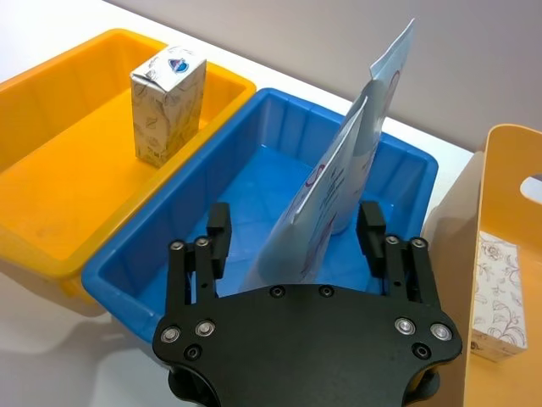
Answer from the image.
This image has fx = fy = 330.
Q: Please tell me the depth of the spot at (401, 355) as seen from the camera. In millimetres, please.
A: 100 millimetres
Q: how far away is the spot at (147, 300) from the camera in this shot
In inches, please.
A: 9.9 inches
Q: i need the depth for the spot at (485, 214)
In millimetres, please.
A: 327 millimetres
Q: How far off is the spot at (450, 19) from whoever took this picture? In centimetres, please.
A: 33.3 centimetres
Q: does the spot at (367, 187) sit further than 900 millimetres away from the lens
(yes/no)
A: No
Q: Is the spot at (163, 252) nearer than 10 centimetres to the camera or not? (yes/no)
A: No
